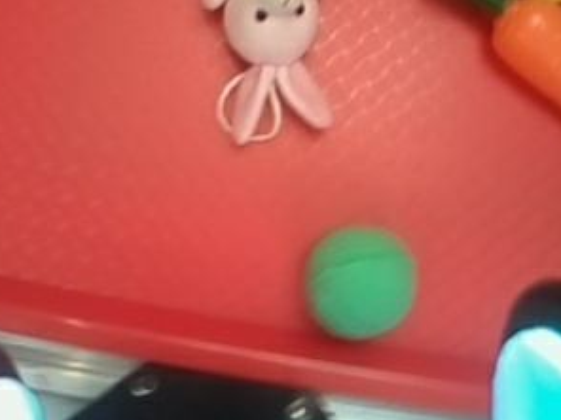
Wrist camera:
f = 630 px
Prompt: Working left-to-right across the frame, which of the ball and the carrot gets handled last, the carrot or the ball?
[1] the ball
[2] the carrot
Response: 2

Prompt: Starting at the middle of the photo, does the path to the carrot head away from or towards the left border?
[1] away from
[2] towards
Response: 1

